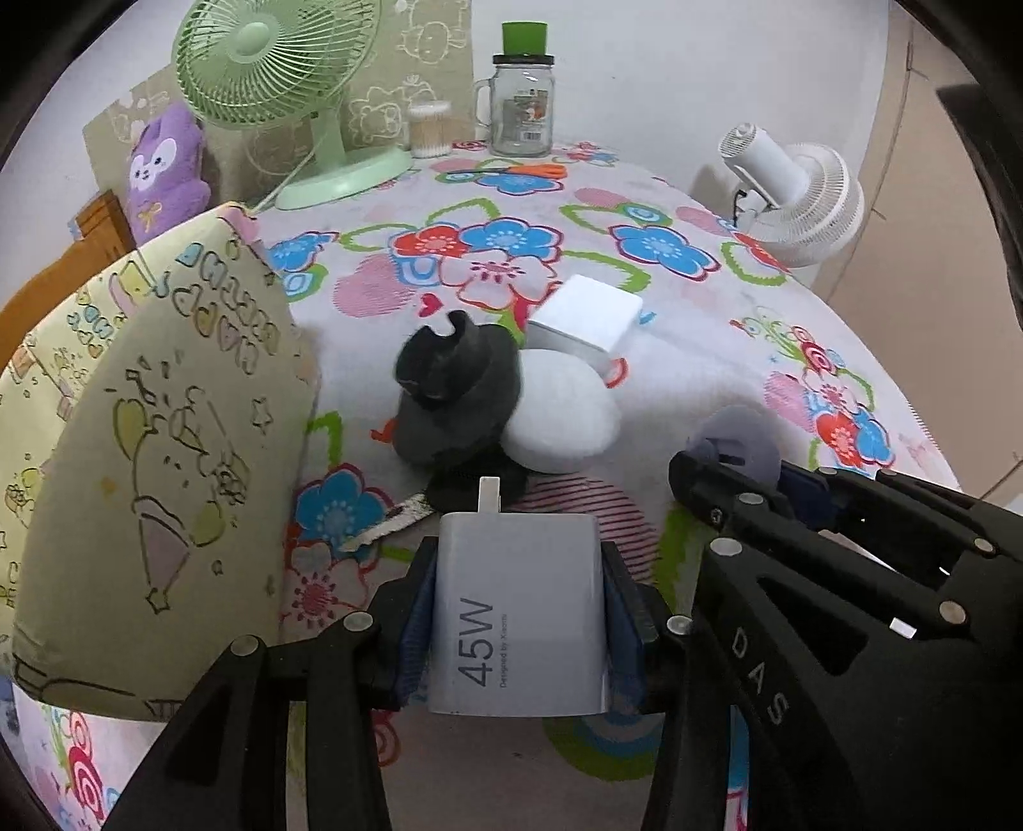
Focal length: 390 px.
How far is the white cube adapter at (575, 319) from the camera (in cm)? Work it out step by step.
Actual size ≈ 3.8 cm
Edges: (539, 306), (623, 338)
Size in the image = sqrt((623 - 539)^2 + (338 - 306)^2) = 90 px
Depth = focal length * actual size / size in the image = 390 * 3.8 / 90 = 16.5 cm
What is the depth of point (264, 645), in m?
0.063
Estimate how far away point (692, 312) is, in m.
0.202
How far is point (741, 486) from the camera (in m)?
0.098
